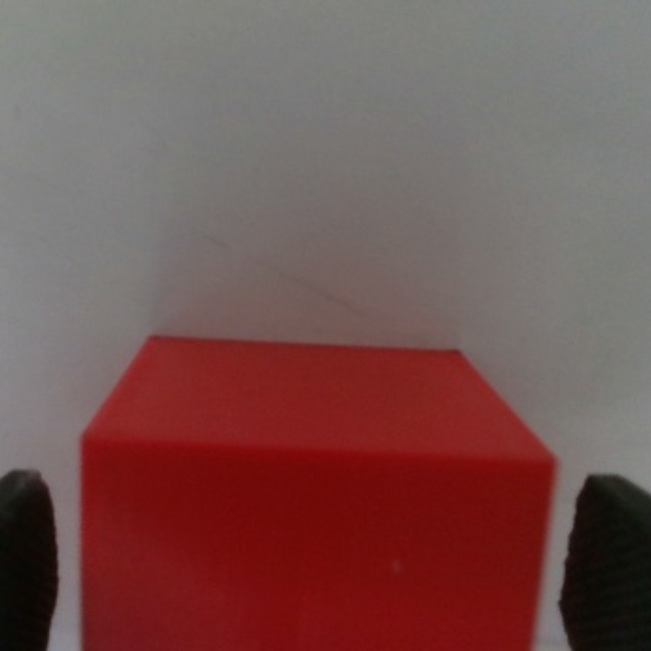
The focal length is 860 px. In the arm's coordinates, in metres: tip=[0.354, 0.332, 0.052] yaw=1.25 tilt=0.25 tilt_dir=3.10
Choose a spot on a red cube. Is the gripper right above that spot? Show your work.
Red cube: at (316, 488)
Spot straight below the gripper: (310, 536)
Offset right in the image ≈ 0.001 m
Offset up in the image ≈ 0.014 m
Image right, in the arm's axes = (cos(yaw), sin(yaw)) = (cos(1.25), sin(1.25)) = (0.315, 0.949)
Image up, in the arm's axes = (-sin(yaw), cos(yaw)) = (-0.949, 0.315)
Move = offset right × image right + offset up × image up = 0.001 × (0.315, 0.949) + 0.014 × (-0.949, 0.315) = (-0.013, 0.005) m
Target = tip + move = (0.354, 0.332) + (-0.013, 0.005) = (0.341, 0.337) m
Distance to move = √((-0.013)² + 0.005²) = 0.014 m
Lined up (within 0.02 m)? 0.014 < 0.02, so yes
